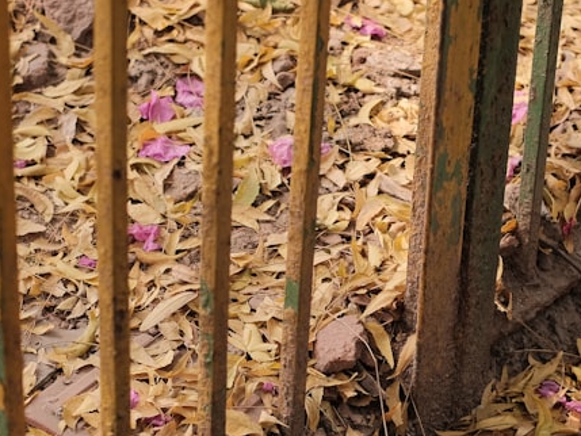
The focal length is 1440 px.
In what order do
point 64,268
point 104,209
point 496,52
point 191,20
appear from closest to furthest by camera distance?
point 104,209, point 496,52, point 64,268, point 191,20

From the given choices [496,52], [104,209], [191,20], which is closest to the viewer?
[104,209]

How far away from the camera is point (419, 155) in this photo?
6.32ft

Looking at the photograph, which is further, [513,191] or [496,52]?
[513,191]

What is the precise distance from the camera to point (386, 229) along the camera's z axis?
2292mm

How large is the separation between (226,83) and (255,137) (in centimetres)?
95

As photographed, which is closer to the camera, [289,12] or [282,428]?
[282,428]

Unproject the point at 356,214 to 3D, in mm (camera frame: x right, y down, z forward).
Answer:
(108, -5, 2346)

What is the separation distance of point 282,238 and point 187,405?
1.45 feet

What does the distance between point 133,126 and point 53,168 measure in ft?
0.54

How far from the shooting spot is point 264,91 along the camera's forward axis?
102 inches

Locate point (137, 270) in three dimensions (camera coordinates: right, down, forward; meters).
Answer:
(-0.24, 0.08, 2.27)

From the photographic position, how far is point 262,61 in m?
2.67

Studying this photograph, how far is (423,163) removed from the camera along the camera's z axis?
1.93m

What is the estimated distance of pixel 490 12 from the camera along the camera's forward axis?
1884 mm

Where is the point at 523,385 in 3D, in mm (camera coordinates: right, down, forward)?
(362, 259, 2218)

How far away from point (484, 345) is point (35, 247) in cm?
74

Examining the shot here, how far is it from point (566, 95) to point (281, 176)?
22.5 inches

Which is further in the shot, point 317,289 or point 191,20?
point 191,20

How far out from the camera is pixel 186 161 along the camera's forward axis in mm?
2500

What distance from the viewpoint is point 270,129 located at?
253 cm

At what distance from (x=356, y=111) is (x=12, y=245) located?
123cm

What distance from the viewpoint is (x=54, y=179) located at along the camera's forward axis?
245 centimetres
